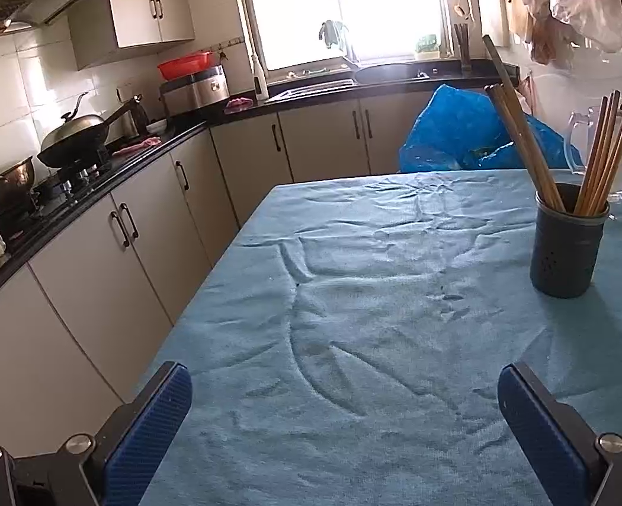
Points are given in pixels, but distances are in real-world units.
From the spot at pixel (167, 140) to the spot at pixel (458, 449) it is 154.5cm.
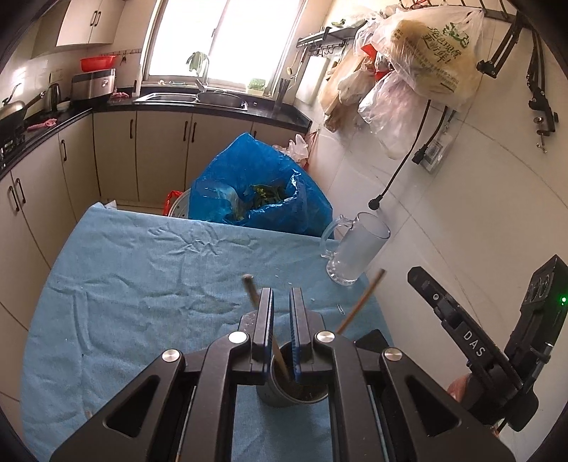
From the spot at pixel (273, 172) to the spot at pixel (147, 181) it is 106.9cm.
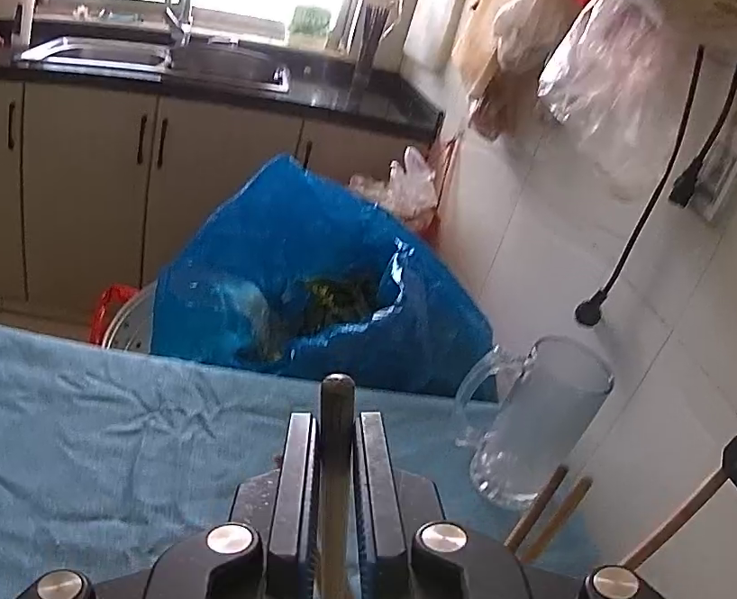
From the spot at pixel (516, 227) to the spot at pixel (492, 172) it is 17.1cm.
